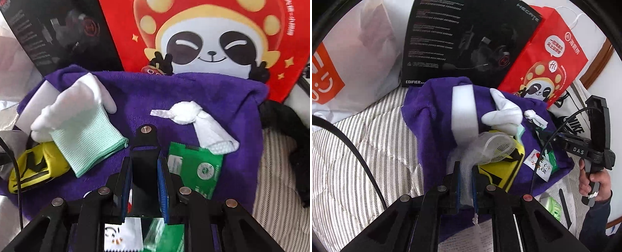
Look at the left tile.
<question>What distance separates the white glove located at (77, 101) from the camera? (Unit: inches) Roughly is fine.</question>
<answer>Roughly 6 inches.</answer>
<question>Looking at this photo, is the green packet located at (201, 172) farther from the camera than pixel (201, 10)? True or false?</question>
<answer>True.</answer>
<question>Distance from the white glove located at (77, 101) to the green packet located at (201, 172)? (Unit: inches) Roughly is fine.</question>
<answer>Roughly 6 inches.</answer>
<question>Need depth of pixel (94, 163) from the camera. (Unit: inches) Roughly is fine.</question>
<answer>Roughly 6 inches.</answer>
